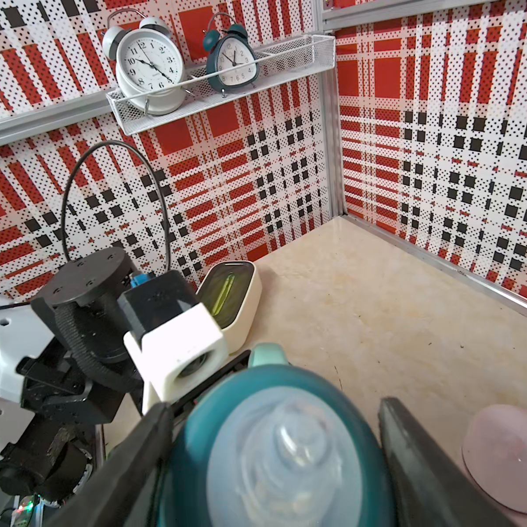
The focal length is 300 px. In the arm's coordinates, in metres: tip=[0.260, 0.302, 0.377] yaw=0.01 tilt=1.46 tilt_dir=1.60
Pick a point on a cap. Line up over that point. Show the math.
Cap: at (514, 460)
Spot straight below the gripper: below the image
Gap right in the image ≈ 0.155 m
Gap up in the image ≈ 0.061 m
Image right, in the arm's axes = (cos(yaw), sin(yaw)) = (cos(0.01), sin(0.01)) = (1.000, 0.010)
Image up, in the arm's axes = (-sin(yaw), cos(yaw)) = (-0.010, 1.000)
Move = gap right * image right + gap up * image up = 0.155 * (1.000, 0.010) + 0.061 * (-0.010, 1.000) = (0.154, 0.063) m
Target = tip + move = (0.260, 0.302) + (0.154, 0.063) = (0.414, 0.365) m
Distance to move = sqrt(0.154^2 + 0.063^2) = 0.166 m
Lined up before moving (within 0.02 m)? 0.166 >= 0.02, so no
